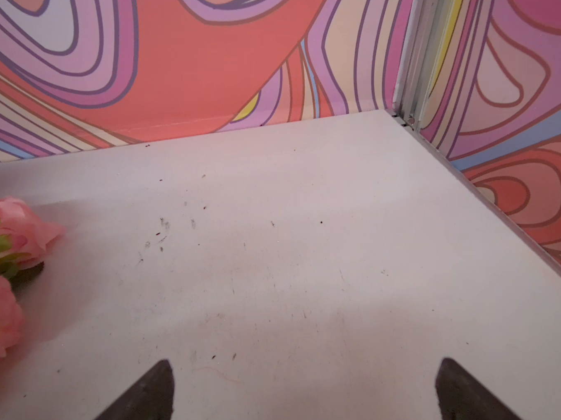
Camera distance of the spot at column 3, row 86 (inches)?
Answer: Looks like 14.2 inches.
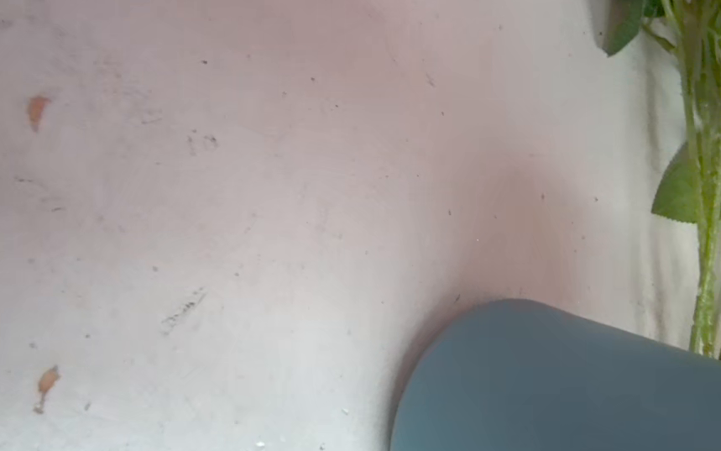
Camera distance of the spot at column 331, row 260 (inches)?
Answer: Looks like 7.5 inches.
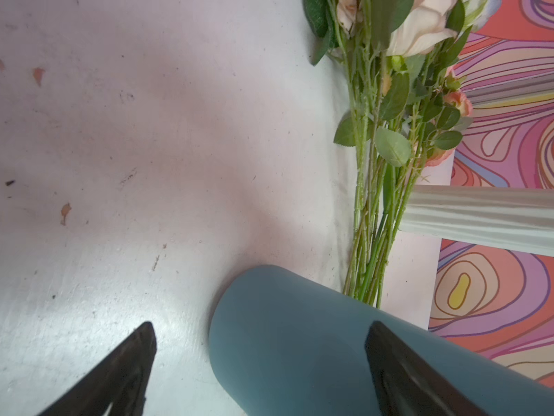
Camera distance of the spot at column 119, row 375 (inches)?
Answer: Looks like 2.7 inches.
